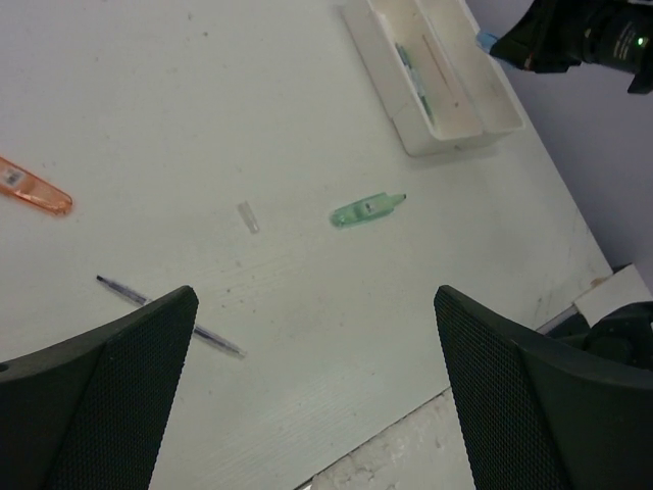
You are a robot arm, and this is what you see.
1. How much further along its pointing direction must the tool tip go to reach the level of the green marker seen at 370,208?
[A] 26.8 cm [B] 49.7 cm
[A]
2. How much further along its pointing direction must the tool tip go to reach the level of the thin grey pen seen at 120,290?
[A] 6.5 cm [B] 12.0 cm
[B]
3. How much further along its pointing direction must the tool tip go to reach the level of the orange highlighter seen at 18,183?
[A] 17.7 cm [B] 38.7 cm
[A]
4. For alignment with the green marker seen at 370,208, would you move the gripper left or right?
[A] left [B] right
[B]
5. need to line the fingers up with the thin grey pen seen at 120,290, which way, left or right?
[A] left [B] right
[A]
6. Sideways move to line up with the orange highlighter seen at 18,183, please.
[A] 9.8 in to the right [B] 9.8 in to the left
[B]
